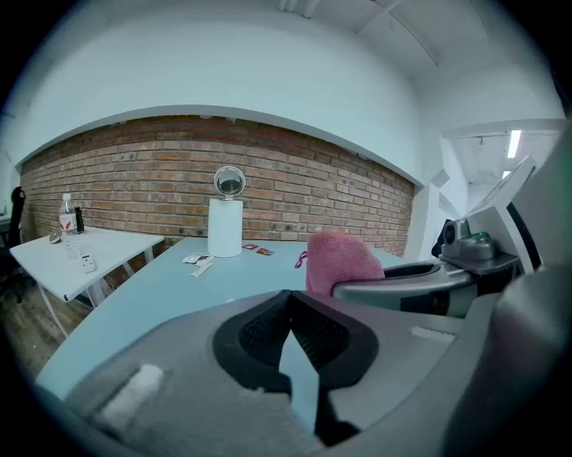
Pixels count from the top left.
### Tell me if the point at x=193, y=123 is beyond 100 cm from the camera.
no

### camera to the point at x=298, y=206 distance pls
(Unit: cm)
around 80.4 cm

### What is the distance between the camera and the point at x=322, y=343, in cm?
around 6.6 cm

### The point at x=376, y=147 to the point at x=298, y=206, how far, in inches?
around 27.2 in

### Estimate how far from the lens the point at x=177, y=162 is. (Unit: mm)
around 562 mm

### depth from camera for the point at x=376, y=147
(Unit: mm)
around 764 mm

